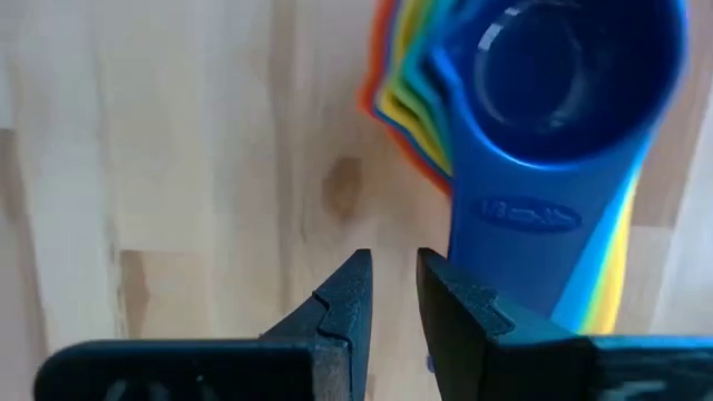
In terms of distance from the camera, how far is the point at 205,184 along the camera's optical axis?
0.171 metres

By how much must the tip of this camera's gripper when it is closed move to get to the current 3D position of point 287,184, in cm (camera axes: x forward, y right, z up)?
(6.0, -4.5, 2.7)

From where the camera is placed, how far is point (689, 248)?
0.546 ft

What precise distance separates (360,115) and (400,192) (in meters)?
0.039

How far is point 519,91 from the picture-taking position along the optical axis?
3.78 inches

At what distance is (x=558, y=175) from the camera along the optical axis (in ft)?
0.300

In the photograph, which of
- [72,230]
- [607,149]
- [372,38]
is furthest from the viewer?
[72,230]

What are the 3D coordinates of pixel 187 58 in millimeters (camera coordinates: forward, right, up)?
(159, -78, 63)

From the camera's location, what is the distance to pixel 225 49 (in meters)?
0.157

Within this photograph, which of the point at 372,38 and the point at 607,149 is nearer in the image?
the point at 607,149

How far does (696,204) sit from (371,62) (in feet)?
0.524

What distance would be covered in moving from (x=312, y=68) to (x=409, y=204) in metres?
0.075

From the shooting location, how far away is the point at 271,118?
16.3 centimetres

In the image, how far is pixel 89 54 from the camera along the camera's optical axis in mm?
160

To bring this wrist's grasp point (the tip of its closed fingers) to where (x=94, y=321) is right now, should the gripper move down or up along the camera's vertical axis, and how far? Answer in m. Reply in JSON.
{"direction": "down", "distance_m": 0.045}

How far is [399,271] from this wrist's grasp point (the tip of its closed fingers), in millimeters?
69

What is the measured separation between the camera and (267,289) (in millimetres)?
181

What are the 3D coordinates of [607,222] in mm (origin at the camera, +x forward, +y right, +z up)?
(94, 65, -5)

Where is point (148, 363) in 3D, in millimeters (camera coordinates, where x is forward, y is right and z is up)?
(34, -21, -16)

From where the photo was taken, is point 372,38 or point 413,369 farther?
point 413,369

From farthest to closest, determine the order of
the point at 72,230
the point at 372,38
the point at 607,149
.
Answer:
1. the point at 72,230
2. the point at 372,38
3. the point at 607,149

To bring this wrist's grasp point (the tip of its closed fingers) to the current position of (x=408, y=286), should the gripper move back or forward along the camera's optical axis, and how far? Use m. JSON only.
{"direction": "forward", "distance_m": 0.068}

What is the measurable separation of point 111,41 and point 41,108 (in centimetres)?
4.8

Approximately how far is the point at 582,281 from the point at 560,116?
0.046m

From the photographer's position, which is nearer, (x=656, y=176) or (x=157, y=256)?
(x=656, y=176)

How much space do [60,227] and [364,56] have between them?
0.172 metres

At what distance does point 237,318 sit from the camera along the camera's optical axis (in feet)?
0.610
